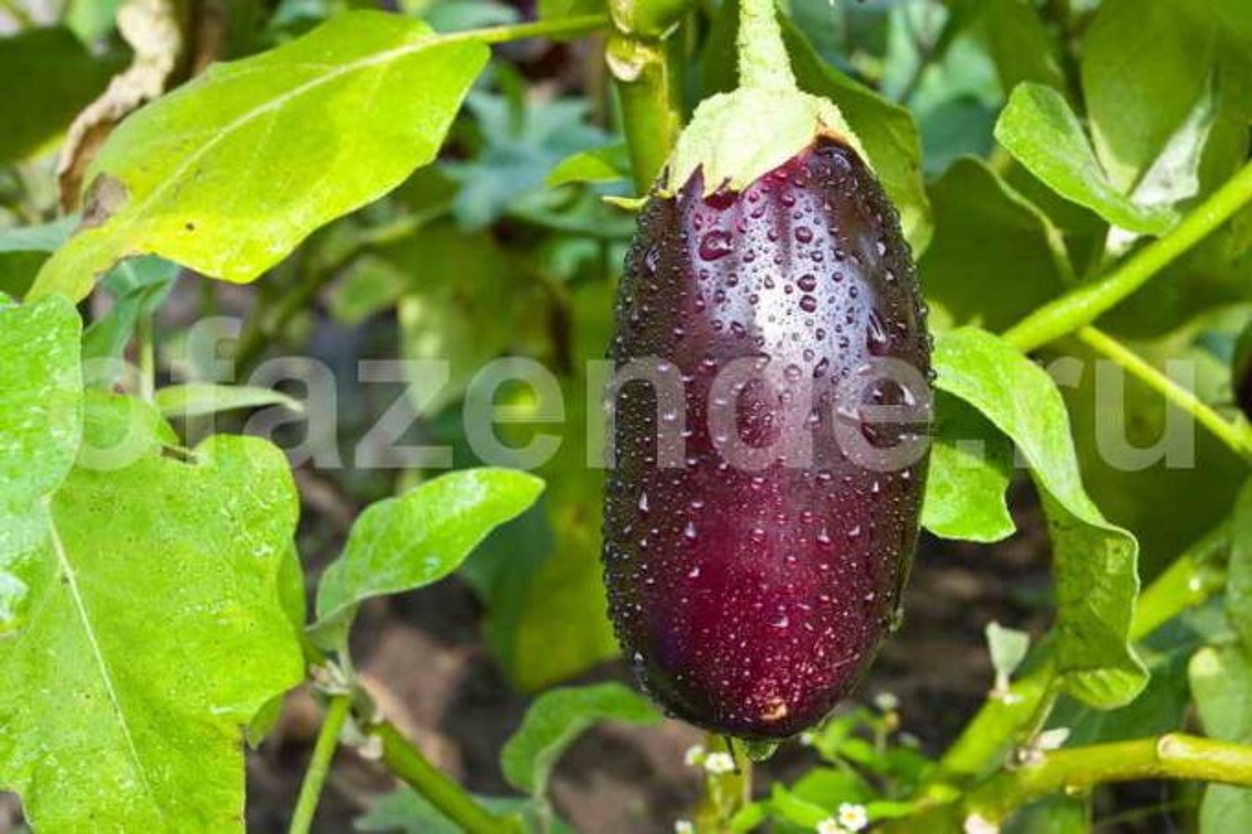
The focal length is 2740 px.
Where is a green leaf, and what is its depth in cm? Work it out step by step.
Position in the image: (269, 151)
Opposite edges: (34, 288), (479, 45)
Apparent span = sqrt((479 - 34)**2 + (288 - 45)**2) = 507 px
Real span ~ 13.8 cm
Distance from the camera = focal length * real span / apparent span = 2740 * 13.8 / 507 = 74.6 cm
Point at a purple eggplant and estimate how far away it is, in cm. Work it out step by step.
Position in the image: (742, 475)
Opposite edges: (742, 735), (798, 155)
Apparent span = sqrt((798 - 742)**2 + (735 - 155)**2) = 583 px
Real span ~ 13.6 cm
Distance from the camera = focal length * real span / apparent span = 2740 * 13.6 / 583 = 63.9 cm
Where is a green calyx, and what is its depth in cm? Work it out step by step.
Position in the image: (752, 137)
Opposite edges: (671, 161), (838, 111)
Apparent span = sqrt((838 - 671)**2 + (161 - 111)**2) = 174 px
Real span ~ 4.1 cm
Distance from the camera = focal length * real span / apparent span = 2740 * 4.1 / 174 = 64.6 cm
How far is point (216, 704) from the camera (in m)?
0.69
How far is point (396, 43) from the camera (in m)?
0.76
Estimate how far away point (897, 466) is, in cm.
64.4
